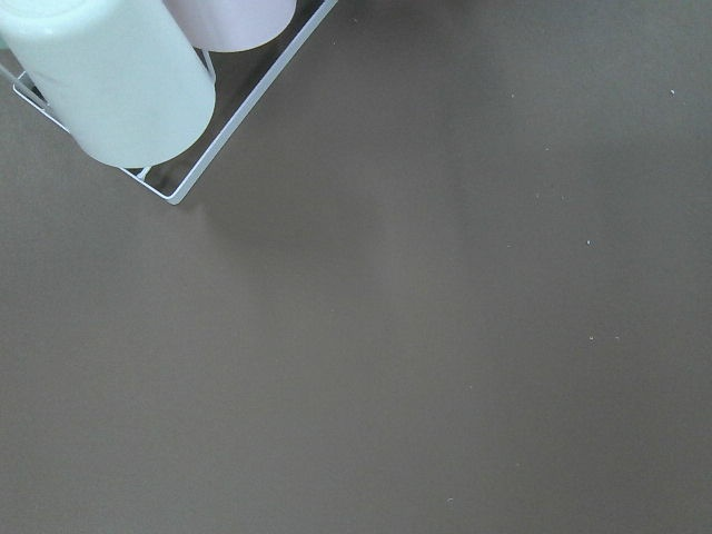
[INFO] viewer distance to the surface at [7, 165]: 13.6 in.
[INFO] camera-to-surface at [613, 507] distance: 13.2 in.
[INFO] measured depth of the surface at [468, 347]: 13.5 in.
